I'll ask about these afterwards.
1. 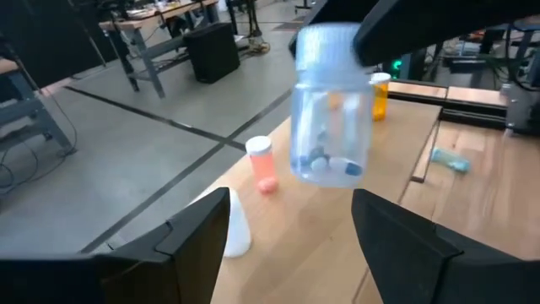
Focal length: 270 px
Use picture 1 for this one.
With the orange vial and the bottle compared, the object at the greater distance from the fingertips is the orange vial.
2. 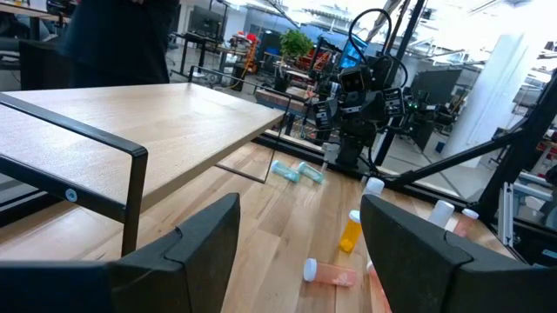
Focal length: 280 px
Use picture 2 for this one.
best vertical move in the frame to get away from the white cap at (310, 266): up
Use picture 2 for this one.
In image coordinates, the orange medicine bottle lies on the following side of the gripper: right.
